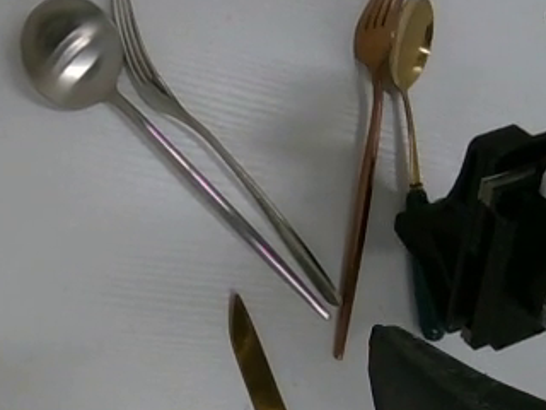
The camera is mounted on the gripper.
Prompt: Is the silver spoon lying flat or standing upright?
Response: Lying flat

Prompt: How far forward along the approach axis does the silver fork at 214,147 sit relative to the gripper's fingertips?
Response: 17.9 centimetres

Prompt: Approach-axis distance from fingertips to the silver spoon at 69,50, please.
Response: 18.3 centimetres

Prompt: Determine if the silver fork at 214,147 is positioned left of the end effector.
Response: no

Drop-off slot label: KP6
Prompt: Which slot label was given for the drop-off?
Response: KP6

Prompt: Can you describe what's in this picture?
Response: Several pieces of cutlery, including silver, copper and gold-coloured ones, lie on a pale surface with black gripper parts at the right edge.

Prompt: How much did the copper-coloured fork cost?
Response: I can't tell its price from the photo.

